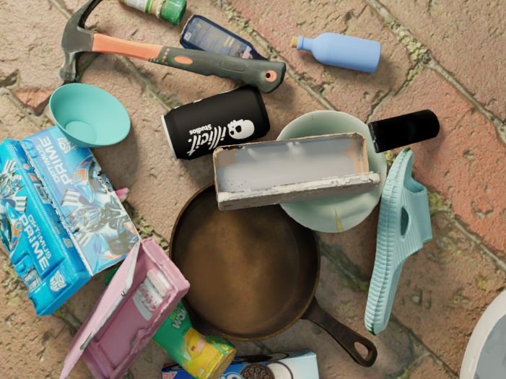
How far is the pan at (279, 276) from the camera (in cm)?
95.0
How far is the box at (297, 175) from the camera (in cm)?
90.5
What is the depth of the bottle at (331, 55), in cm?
99.5
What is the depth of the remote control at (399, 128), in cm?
96.9
